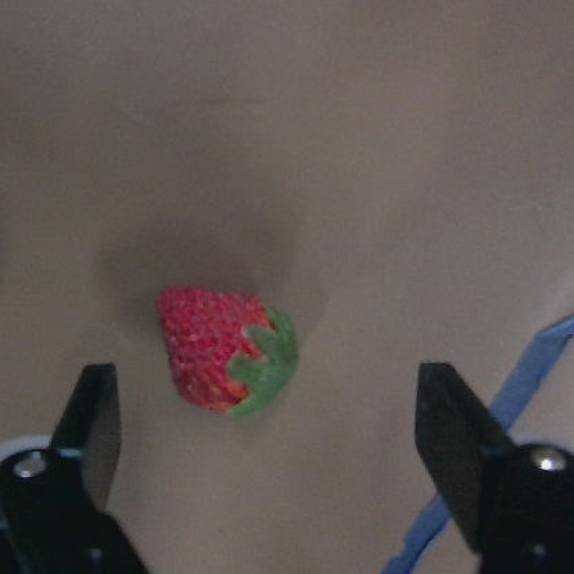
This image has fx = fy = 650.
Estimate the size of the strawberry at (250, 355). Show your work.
True span ≈ 3.5 cm
Endpoints: (167, 345), (296, 362)
Span in pixels = √((296 − 167)² + (362 − 345)²) = 130 px
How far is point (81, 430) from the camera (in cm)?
12.0
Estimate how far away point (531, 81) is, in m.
0.154
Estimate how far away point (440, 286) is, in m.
0.173
